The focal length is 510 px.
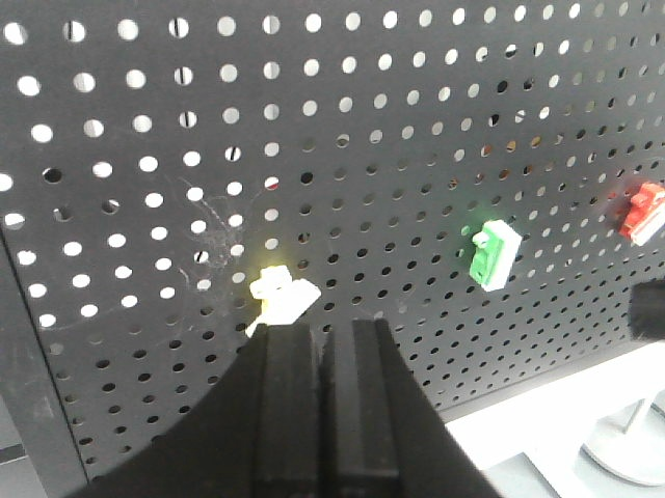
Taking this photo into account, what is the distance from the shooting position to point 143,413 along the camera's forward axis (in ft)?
0.860

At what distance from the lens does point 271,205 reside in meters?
0.227

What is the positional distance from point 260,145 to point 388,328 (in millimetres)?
123

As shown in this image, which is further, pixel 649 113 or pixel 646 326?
pixel 649 113

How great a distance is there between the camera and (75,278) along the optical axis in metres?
0.211

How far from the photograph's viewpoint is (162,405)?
0.264m

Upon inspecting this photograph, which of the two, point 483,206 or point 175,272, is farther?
point 483,206

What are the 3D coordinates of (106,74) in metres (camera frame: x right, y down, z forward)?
(-0.073, -0.052, 0.175)

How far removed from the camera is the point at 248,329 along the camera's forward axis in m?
0.248

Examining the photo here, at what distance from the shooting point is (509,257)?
0.271 metres

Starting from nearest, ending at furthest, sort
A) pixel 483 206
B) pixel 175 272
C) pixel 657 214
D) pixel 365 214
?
pixel 175 272 < pixel 365 214 < pixel 483 206 < pixel 657 214

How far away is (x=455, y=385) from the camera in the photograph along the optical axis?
0.376m

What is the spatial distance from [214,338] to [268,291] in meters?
0.041

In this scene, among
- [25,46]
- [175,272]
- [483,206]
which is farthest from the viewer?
[483,206]

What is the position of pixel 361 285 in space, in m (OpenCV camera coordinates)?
(0.021, 0.032, 0.275)

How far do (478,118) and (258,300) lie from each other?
139 millimetres

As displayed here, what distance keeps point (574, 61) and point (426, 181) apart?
94 millimetres

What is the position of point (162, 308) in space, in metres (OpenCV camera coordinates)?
(-0.072, 0.038, 0.233)

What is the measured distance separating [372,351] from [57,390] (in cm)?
19.6

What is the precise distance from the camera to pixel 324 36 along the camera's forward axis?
197 millimetres

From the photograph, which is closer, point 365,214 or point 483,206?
point 365,214

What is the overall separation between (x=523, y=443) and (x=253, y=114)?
0.356 m

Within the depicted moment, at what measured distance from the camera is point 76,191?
0.191 metres
